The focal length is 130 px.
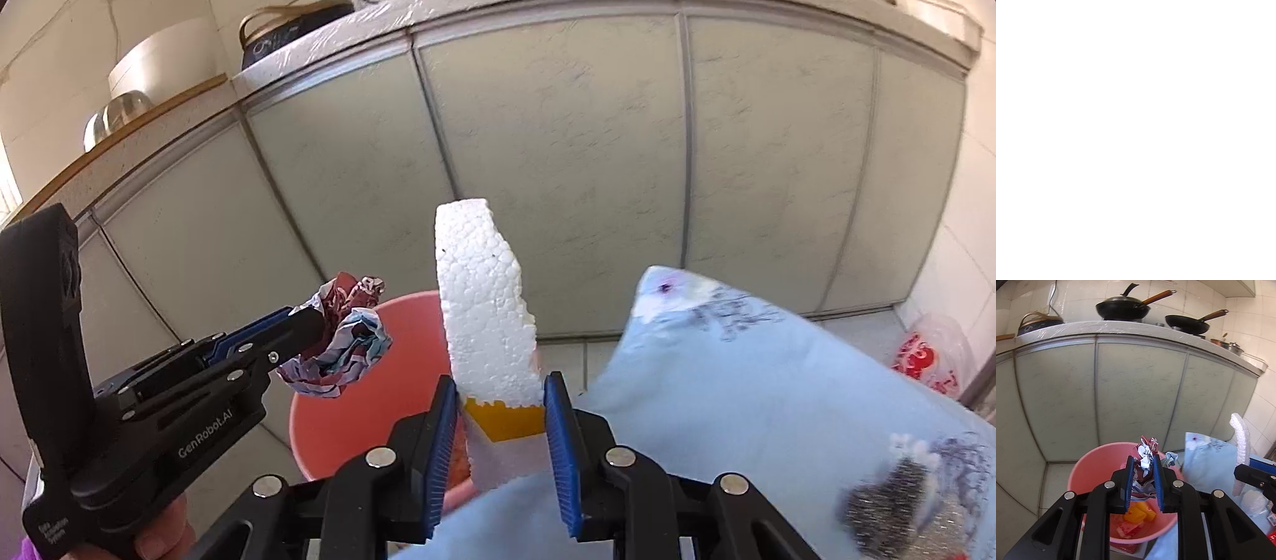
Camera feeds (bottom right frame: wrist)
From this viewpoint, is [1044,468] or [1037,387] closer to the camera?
[1037,387]

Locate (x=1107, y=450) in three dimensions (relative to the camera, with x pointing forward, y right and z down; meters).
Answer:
(0.301, -0.067, 0.071)

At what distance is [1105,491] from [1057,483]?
772mm

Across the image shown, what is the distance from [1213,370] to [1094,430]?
706 mm

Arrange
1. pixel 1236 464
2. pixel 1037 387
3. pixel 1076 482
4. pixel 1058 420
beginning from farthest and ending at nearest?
pixel 1058 420 > pixel 1037 387 > pixel 1076 482 > pixel 1236 464

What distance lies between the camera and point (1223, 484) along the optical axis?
9.12 inches

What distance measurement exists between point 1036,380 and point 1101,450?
44.4 cm

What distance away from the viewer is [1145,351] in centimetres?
48.9

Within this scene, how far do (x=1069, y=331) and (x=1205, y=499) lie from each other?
21.94 inches

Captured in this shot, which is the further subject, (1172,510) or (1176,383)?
(1176,383)

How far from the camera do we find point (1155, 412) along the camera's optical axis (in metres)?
0.672

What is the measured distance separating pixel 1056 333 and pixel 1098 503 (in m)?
0.541

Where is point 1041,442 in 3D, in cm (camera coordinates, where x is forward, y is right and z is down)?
(59.9, -53.1, 11.6)

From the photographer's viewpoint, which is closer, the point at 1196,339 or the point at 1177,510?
the point at 1177,510

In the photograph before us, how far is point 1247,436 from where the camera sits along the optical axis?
10.6 centimetres

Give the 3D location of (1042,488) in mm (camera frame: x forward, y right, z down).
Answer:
(552, -556, 389)

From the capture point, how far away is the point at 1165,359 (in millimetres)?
524

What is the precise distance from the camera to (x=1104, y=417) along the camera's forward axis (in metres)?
0.618

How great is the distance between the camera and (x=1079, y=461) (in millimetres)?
247

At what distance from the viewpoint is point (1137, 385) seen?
1.857 ft

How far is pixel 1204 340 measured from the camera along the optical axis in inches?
18.86

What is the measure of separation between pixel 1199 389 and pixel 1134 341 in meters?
0.422

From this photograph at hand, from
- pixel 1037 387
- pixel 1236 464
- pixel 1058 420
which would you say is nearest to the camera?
pixel 1236 464
